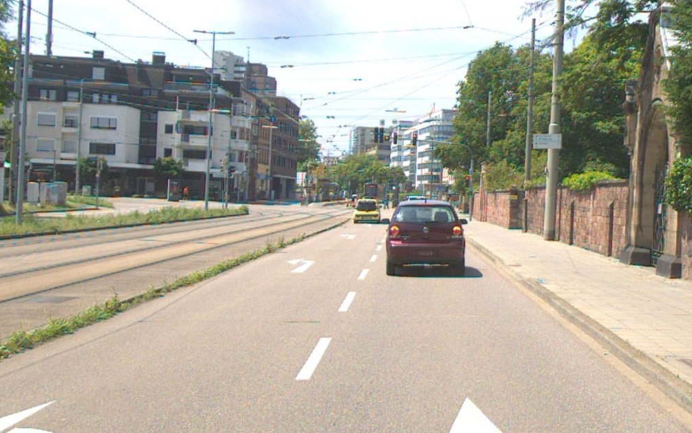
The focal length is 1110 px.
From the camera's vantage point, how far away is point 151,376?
9.69 m

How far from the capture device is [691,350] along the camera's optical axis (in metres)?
10.5

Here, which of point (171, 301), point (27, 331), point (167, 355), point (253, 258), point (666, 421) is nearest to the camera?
point (666, 421)

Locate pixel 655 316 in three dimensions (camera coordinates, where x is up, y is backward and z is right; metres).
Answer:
(-1.19, -13.51, 3.84)

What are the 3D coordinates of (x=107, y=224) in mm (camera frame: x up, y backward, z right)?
(-261, -41321, -8505)

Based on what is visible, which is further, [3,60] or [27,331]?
[3,60]

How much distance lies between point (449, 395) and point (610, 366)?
7.52 ft

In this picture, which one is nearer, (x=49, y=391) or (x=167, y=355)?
(x=49, y=391)

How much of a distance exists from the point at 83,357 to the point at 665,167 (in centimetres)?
1726

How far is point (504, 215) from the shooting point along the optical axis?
59.1 metres

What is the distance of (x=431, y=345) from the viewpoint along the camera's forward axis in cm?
1160

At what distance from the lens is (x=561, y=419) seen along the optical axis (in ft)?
25.1

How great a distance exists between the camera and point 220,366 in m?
10.3

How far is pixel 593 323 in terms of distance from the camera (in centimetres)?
1279

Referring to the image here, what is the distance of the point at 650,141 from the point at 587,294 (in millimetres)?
9332

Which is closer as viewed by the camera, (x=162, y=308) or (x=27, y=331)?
(x=27, y=331)

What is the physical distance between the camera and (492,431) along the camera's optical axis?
7297mm

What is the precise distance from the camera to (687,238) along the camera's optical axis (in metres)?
20.8

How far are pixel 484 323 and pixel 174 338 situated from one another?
3.79 m

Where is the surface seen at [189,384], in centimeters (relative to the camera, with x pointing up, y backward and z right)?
(-130, -926, -126)

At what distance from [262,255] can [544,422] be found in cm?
2212

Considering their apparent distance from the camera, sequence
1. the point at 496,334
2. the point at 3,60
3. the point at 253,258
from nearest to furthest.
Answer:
1. the point at 496,334
2. the point at 253,258
3. the point at 3,60

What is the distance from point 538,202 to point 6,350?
3714 cm
